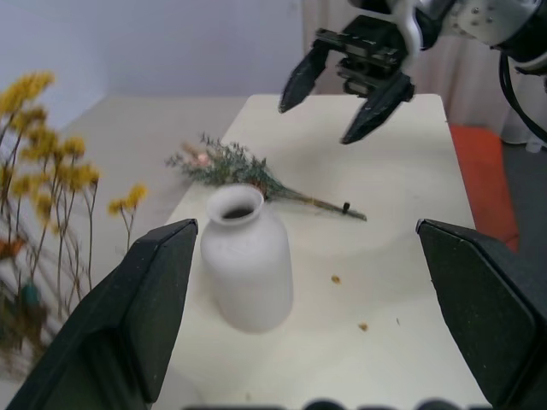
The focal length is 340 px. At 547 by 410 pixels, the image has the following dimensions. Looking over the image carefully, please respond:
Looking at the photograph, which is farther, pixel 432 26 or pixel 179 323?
pixel 432 26

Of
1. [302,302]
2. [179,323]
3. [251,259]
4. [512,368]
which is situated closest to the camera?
[512,368]

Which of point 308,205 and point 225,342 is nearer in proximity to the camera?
point 225,342

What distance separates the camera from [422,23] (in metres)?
0.27

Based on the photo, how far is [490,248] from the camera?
0.07 m

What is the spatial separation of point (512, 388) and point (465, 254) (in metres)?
0.03

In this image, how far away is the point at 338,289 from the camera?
0.35 metres

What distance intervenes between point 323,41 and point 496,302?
10.68 inches

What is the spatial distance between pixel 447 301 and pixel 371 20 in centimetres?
26.0

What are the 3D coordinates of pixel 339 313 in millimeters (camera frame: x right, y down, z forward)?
(66, 106, 335)

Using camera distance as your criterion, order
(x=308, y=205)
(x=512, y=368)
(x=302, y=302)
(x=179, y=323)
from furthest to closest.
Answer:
(x=308, y=205) → (x=302, y=302) → (x=179, y=323) → (x=512, y=368)

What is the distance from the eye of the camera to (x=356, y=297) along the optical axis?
34.5cm

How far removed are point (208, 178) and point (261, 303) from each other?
261mm

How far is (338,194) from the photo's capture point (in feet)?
1.52

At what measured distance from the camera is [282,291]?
0.31 meters

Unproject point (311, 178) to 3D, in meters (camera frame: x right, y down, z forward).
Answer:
(0.055, -0.040, 0.492)

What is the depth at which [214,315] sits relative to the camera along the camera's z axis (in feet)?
1.14

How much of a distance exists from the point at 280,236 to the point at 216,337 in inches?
5.13

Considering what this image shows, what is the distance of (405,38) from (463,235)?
23.5cm

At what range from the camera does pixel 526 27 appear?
286mm

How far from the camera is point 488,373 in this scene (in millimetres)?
71

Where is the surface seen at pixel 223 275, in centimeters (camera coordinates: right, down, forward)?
(-4.1, 5.7, 27.9)

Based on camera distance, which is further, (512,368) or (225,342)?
(225,342)
